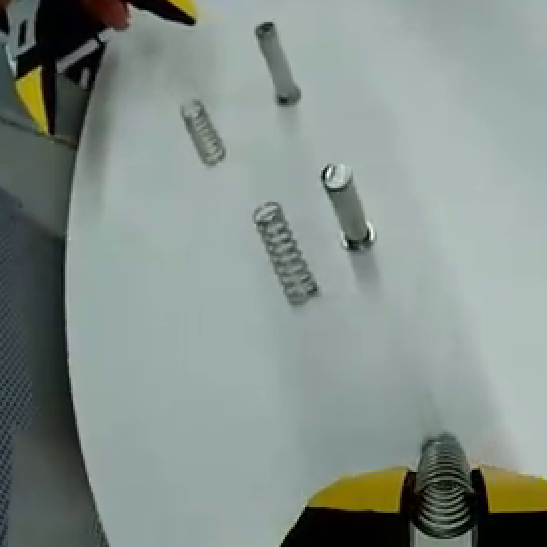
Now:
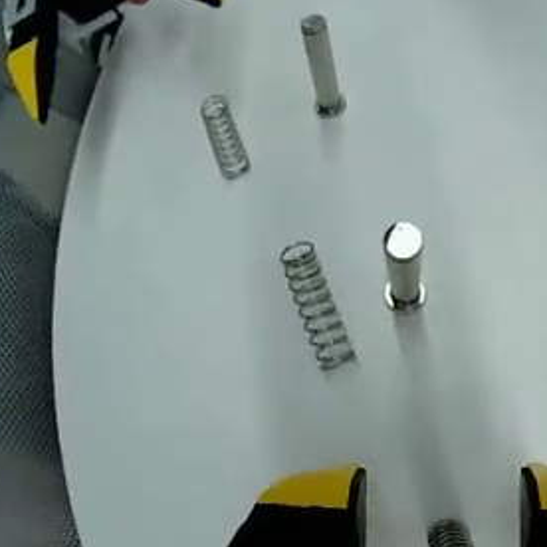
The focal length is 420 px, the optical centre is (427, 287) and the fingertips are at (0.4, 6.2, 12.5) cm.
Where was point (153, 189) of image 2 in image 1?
[147, 183]
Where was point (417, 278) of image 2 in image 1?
[362, 216]
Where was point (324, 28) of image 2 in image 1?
[274, 32]
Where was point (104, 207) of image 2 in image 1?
[105, 204]
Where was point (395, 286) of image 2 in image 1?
[346, 229]
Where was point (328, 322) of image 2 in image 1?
[295, 265]
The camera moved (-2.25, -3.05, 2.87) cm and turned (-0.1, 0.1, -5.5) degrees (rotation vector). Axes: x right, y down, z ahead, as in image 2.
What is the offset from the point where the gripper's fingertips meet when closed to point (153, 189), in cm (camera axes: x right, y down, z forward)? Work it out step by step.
In image 1: (147, 183)
Lens distortion: too large to triangulate
Depth by eye: about 18.6 cm
Right of the camera: about -14.7 cm
Down from the camera: about -5.3 cm
From the fingertips = (right, down, depth) - fingertips = (-14.7, -5.3, 18.6) - (0.4, 6.2, 12.5) = (-15.1, -11.5, 6.1) cm
Between the fingers? no
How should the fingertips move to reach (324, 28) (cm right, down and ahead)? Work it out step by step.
In image 1: (274, 32)
Lens distortion: too large to triangulate
Depth by eye: about 14.8 cm
Right of the camera: about -4.4 cm
Down from the camera: about -10.9 cm
From the fingertips = (right, down, depth) - fingertips = (-4.4, -10.9, 14.8) - (0.4, 6.2, 12.5) = (-4.8, -17.1, 2.3) cm
Between the fingers? no
